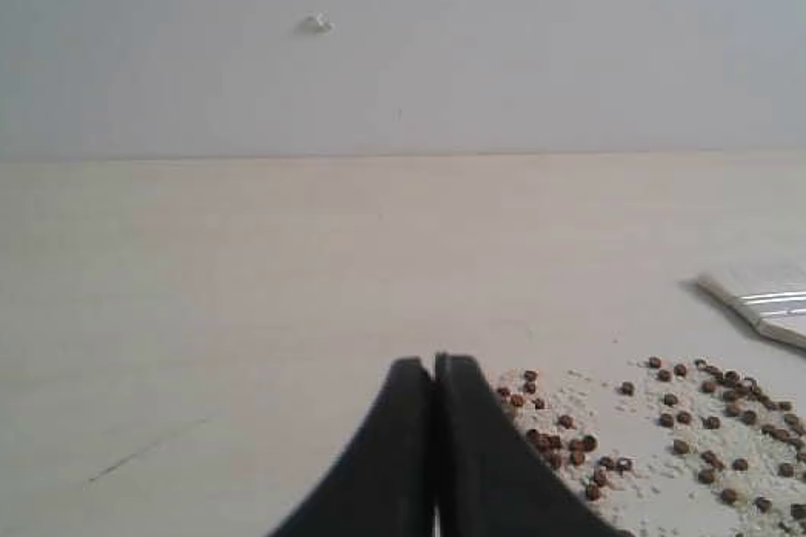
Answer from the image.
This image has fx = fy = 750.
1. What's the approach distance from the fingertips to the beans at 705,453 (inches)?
9.7
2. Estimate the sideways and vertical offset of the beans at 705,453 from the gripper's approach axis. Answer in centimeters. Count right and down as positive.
[15.3, 20.1]
